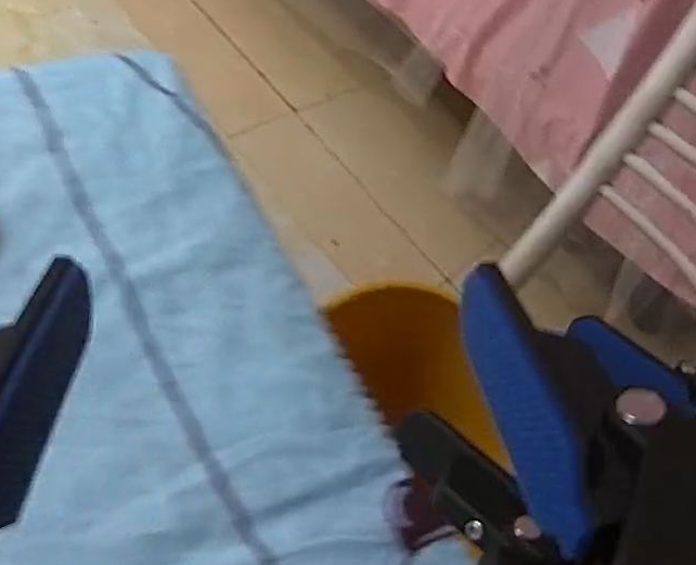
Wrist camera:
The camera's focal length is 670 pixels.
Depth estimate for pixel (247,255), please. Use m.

roughly 0.29 m

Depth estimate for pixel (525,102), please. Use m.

roughly 1.26 m

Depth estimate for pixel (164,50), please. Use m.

roughly 1.42 m

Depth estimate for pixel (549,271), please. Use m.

roughly 1.45 m

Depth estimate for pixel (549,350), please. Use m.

roughly 0.10 m

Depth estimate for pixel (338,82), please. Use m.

roughly 1.57 m

